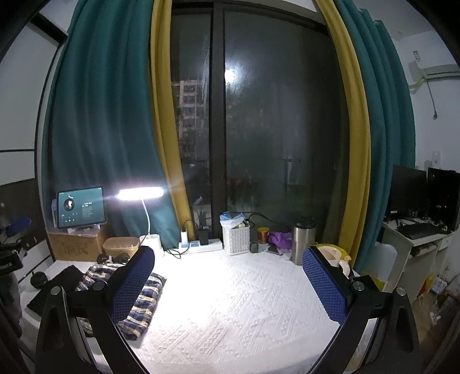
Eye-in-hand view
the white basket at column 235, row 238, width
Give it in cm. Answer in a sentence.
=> Side to side, the width of the white basket at column 235, row 238 is about 10.6 cm.
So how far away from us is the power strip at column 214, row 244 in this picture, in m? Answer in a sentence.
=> The power strip at column 214, row 244 appears at a camera distance of 0.746 m.
